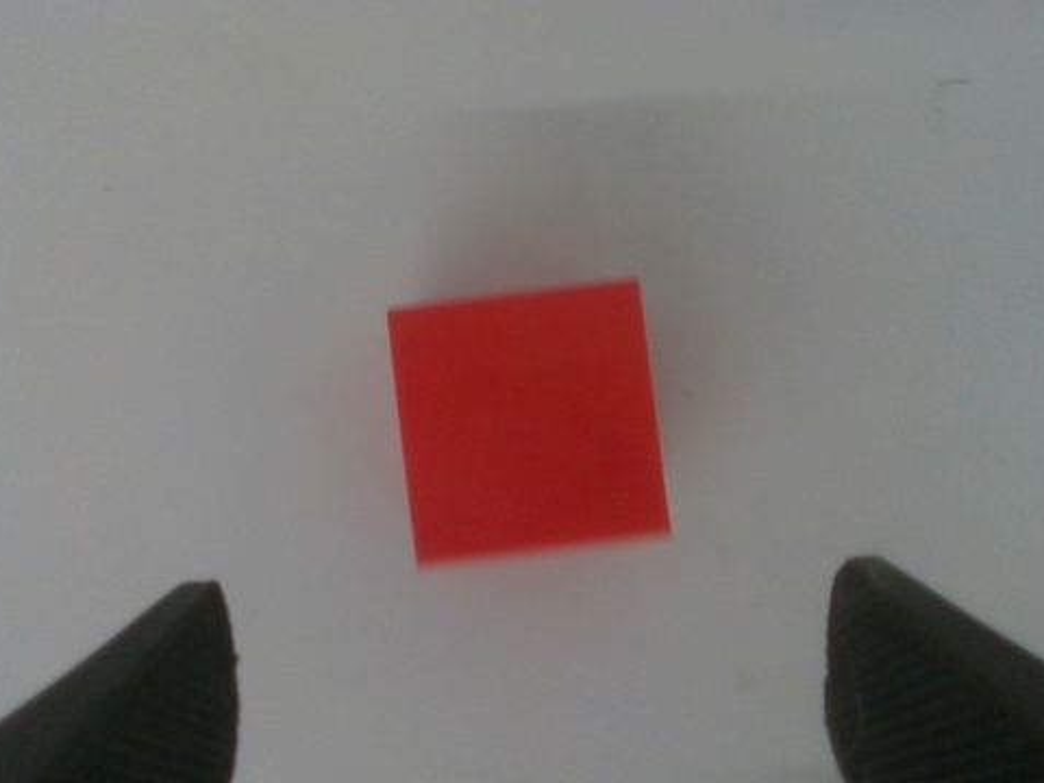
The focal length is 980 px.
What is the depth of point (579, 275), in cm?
24.5
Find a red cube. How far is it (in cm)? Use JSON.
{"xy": [523, 377], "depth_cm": 19.2}
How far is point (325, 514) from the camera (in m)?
0.243
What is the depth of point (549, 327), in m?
0.192
